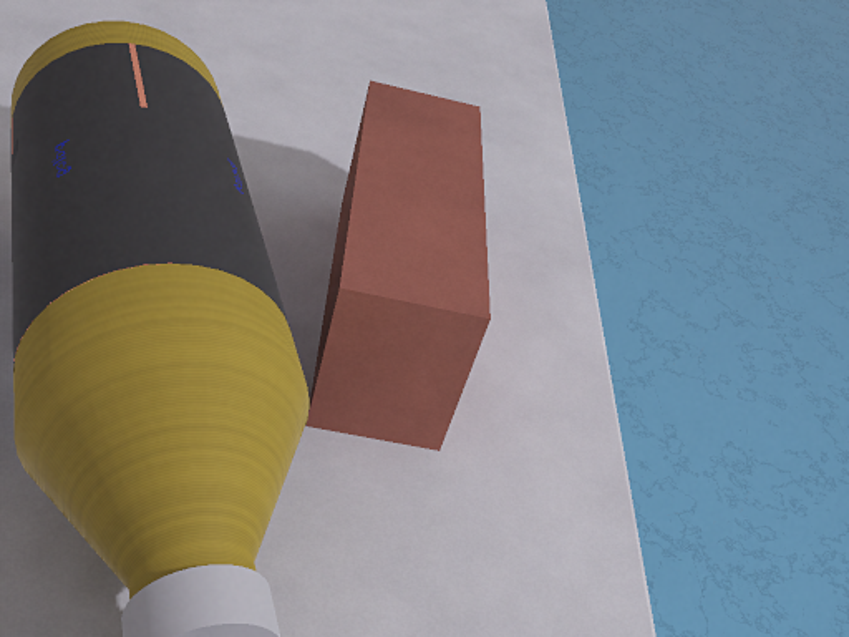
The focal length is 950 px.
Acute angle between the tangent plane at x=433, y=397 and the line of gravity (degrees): 0
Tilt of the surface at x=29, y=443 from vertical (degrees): 5
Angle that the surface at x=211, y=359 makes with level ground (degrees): 30
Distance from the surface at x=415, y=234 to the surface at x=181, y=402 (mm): 100
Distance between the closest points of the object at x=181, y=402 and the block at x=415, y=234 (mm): 11
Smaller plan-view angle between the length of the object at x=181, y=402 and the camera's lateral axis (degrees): 72
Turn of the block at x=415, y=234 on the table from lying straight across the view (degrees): 89
